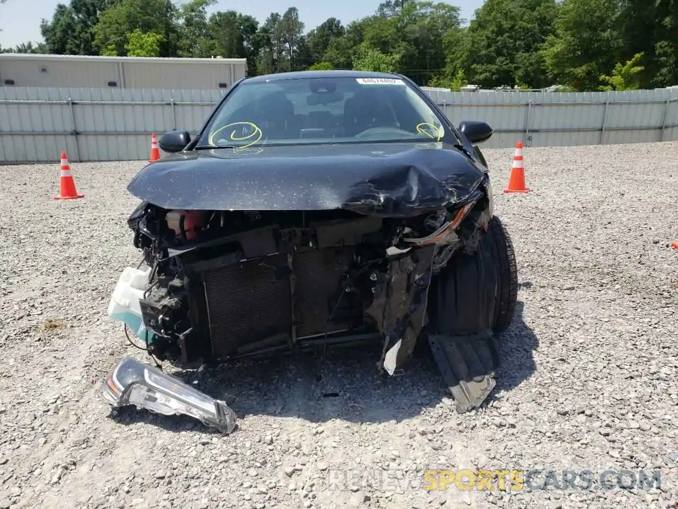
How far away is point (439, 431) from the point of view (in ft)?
7.87

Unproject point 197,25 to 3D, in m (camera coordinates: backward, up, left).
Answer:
(-65.75, 28.42, 17.62)

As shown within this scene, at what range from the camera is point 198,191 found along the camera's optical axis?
7.46 ft

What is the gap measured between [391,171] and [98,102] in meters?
12.9

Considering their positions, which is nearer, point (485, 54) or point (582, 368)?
point (582, 368)

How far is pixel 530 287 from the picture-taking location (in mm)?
4234

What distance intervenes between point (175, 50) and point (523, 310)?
196 ft

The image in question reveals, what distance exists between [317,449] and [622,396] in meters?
1.55

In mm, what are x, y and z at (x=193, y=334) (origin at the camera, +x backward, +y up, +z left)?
(-2568, -387, 704)

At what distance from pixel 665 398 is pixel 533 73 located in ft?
161

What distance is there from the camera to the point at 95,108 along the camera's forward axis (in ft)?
43.3

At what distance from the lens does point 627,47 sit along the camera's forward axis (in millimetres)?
28437

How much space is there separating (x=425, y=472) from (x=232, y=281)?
47.7 inches

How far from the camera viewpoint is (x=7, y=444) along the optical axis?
2.37 meters

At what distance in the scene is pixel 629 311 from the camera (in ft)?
12.2

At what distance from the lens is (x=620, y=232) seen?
18.6ft

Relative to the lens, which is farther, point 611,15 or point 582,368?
point 611,15

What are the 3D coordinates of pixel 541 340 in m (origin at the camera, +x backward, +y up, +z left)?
(-3.29, -0.53, -1.26)

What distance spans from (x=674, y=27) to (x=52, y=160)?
26.8 metres

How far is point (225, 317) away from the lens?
2.58m

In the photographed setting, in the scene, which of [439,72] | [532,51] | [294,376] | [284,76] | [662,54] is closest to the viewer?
[294,376]

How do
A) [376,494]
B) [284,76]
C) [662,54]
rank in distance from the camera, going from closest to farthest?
[376,494] → [284,76] → [662,54]
